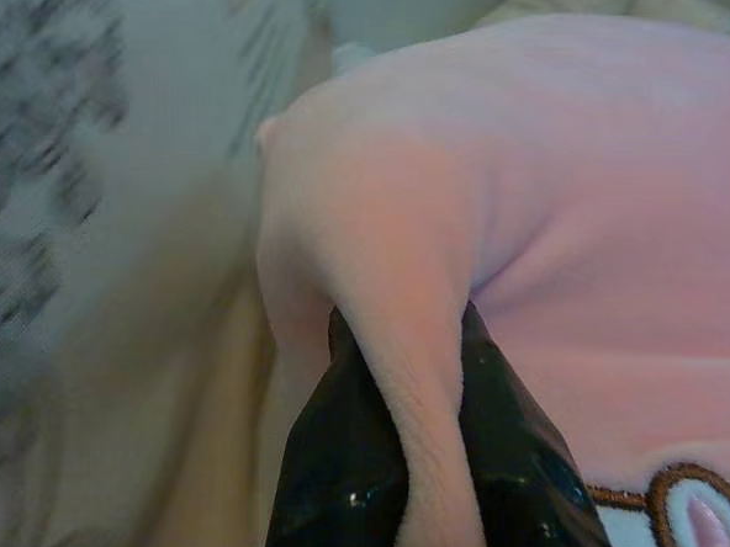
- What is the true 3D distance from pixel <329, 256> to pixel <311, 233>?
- About 0.8 cm
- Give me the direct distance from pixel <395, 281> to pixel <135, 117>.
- About 14.7 cm
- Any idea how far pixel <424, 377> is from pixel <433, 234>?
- About 2.4 cm
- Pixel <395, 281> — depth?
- About 6.6 cm
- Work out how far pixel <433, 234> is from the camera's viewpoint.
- About 7.6 cm
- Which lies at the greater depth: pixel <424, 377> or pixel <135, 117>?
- Pixel <135, 117>
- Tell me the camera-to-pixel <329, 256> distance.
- About 7.1 cm
